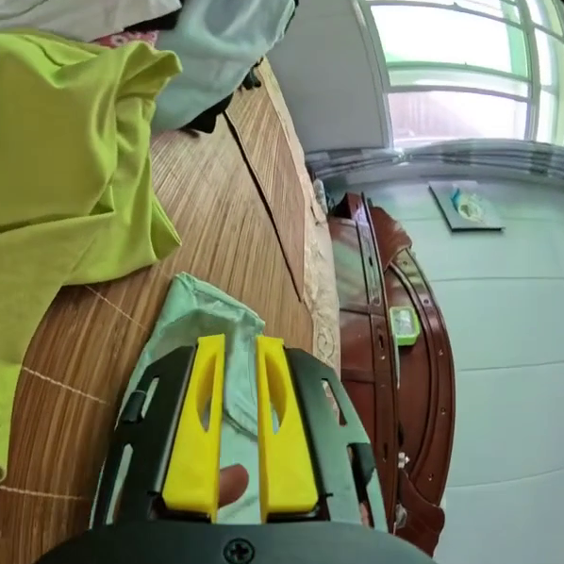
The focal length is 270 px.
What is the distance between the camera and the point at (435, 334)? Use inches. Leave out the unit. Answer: 60.8
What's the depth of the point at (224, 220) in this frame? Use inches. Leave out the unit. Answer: 18.4
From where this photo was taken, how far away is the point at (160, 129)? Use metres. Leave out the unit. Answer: 0.284
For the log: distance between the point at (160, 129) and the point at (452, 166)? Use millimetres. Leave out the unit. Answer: 3123
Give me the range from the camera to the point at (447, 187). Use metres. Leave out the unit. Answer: 2.473
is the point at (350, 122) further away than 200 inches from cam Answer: No.
